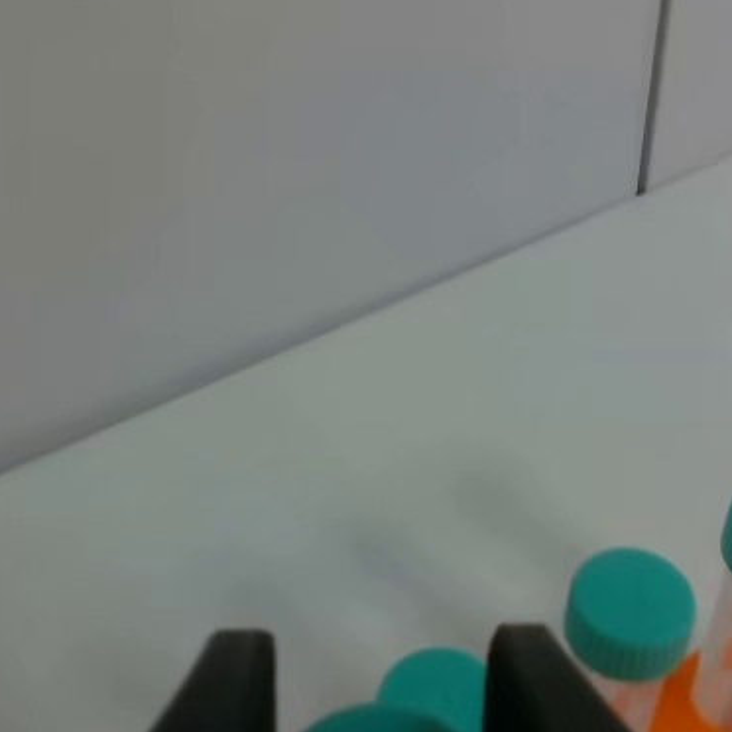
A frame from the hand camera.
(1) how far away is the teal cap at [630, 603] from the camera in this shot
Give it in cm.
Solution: 22.4 cm.
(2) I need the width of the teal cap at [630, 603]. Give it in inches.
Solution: 0.9 in.
